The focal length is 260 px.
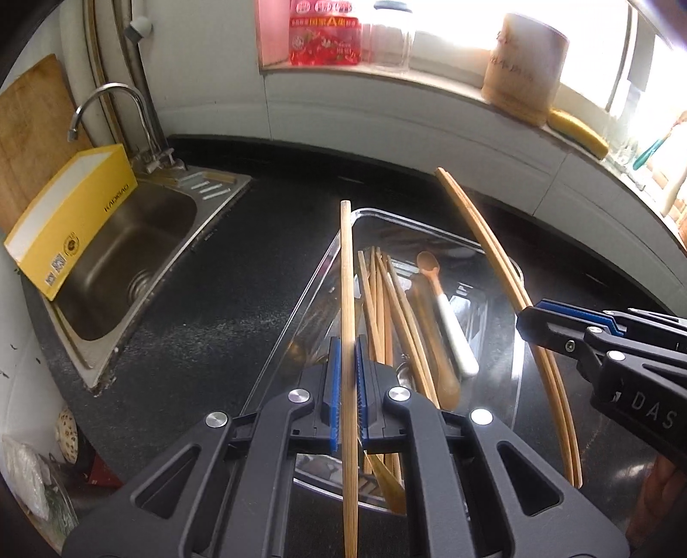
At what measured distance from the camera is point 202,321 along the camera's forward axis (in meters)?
0.26

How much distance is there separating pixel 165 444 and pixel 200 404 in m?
0.06

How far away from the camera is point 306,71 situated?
287mm

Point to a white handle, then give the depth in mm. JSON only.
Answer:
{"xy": [451, 326], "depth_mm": 252}

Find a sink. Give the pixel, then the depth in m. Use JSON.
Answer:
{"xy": [124, 262], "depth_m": 0.298}

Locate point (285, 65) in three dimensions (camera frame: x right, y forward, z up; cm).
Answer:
(-8.9, 29.4, 32.1)

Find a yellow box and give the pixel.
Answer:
[68,219]

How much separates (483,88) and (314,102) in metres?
0.24

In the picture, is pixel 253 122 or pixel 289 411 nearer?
pixel 289 411

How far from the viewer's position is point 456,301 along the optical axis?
0.28 metres

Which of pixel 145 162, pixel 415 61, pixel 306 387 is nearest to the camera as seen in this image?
pixel 306 387

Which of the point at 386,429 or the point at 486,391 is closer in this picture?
the point at 386,429

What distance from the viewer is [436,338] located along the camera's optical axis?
0.25m

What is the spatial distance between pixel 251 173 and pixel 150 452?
43.4cm

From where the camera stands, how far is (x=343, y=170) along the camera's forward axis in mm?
393

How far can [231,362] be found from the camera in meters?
0.23

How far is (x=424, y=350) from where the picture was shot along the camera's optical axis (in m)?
0.24

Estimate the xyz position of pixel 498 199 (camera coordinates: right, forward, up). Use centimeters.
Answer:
(22.9, 33.3, 11.7)

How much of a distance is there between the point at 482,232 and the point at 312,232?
229 millimetres

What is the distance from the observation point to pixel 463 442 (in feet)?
0.20
